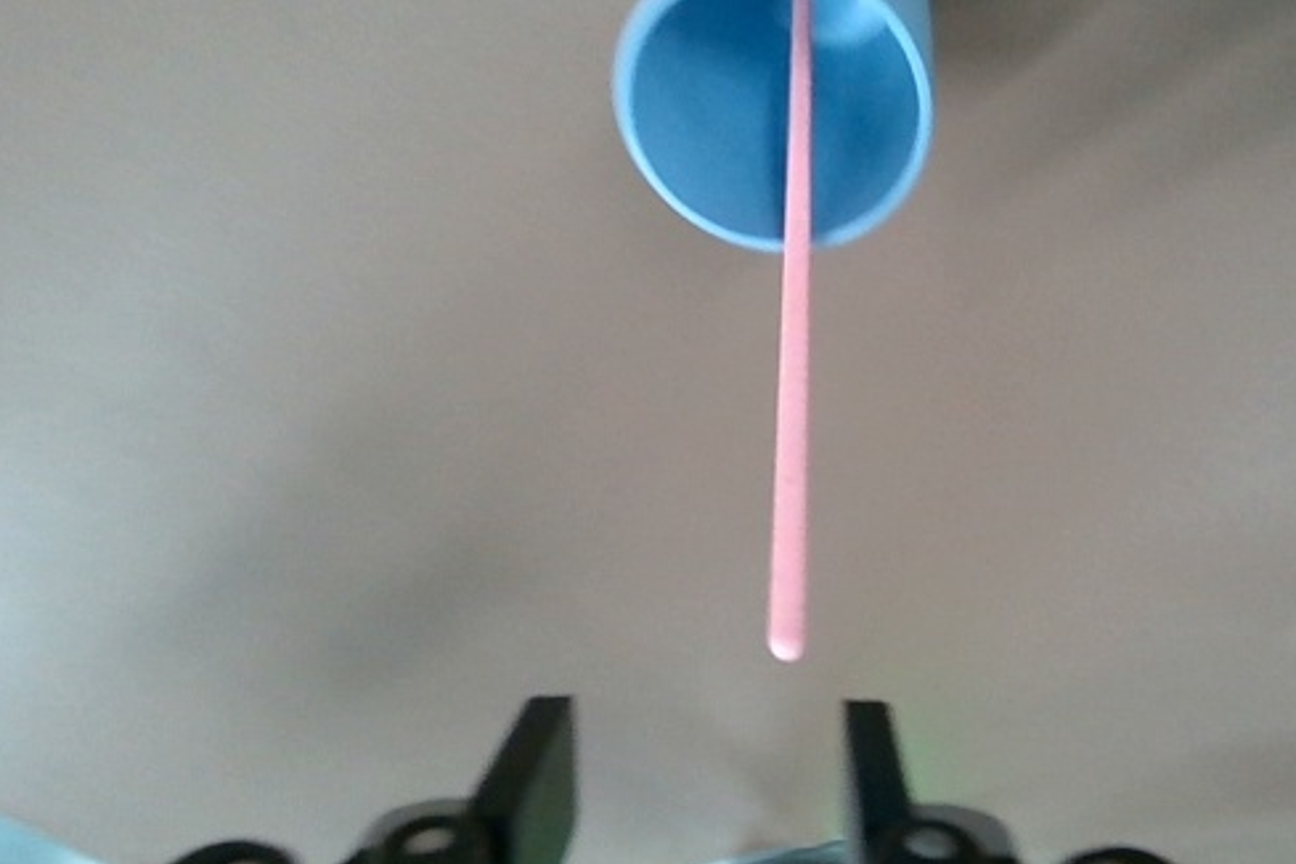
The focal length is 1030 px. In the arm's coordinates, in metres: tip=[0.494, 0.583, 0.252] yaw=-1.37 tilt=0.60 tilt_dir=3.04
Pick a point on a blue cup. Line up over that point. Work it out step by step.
Blue cup: pixel (706, 38)
Going straight down, the gripper lands at: (784, 486)
Error right in the image ≈ -0.051 m
Error up in the image ≈ 0.036 m
Image right, in the arm's axes = (cos(yaw), sin(yaw)) = (cos(-1.37), sin(-1.37)) = (0.199, -0.980)
Image up, in the arm's axes = (-sin(yaw), cos(yaw)) = (0.980, 0.199)
Move = error right × image right + error up × image up = -0.051 × (0.199, -0.980) + 0.036 × (0.980, 0.199) = (0.025, 0.057) m
New position = tip + move = (0.494, 0.583) + (0.025, 0.057) = (0.519, 0.640) m
Distance to move = √(0.025² + 0.057²) = 0.062 m
Lined up to begin with (within 0.02 m)? 0.062 ≥ 0.02, so no
